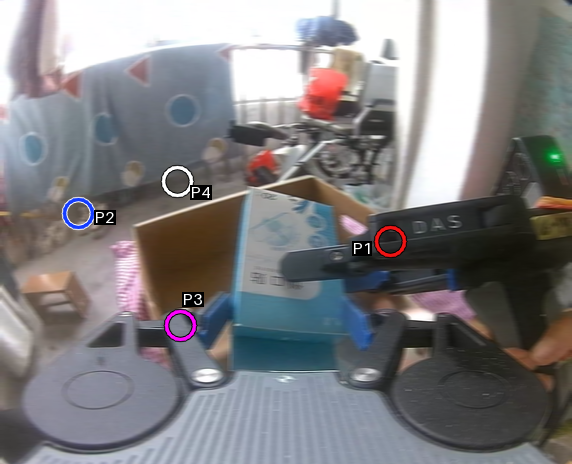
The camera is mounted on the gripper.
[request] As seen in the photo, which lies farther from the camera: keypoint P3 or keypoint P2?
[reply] Keypoint P2.
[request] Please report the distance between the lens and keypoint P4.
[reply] 5.7 feet.
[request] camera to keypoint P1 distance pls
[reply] 0.4 feet.
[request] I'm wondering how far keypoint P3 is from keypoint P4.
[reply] 6.1 feet.
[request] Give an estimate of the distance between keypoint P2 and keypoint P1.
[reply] 6.5 feet.
